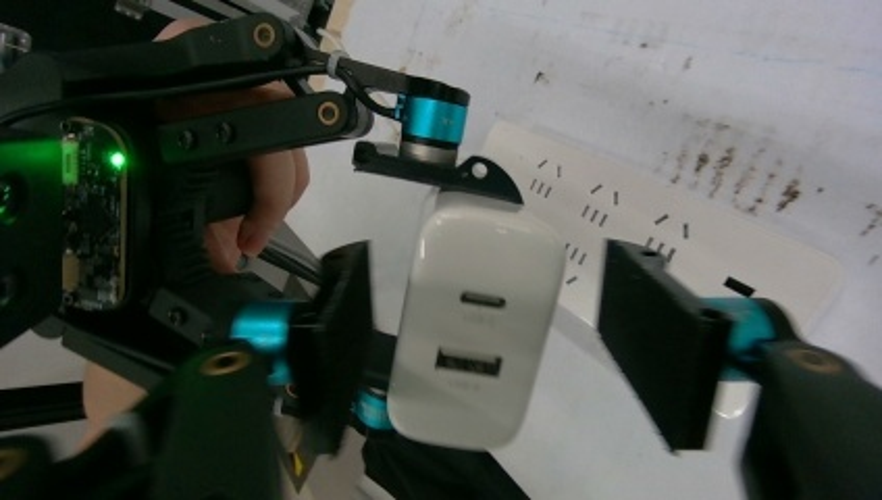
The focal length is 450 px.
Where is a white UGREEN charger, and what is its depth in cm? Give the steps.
Pixel: (491, 257)
Edge pixels: (405, 308), (544, 340)
Size in the image = √((544 - 405)² + (340 - 308)²) = 143 px
True size ≈ 2.2 cm
Depth = focal length · true size / size in the image = 450 · 2.2 / 143 = 6.9 cm
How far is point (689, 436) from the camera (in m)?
0.10
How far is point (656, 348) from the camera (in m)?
0.11
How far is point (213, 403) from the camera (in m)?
0.07
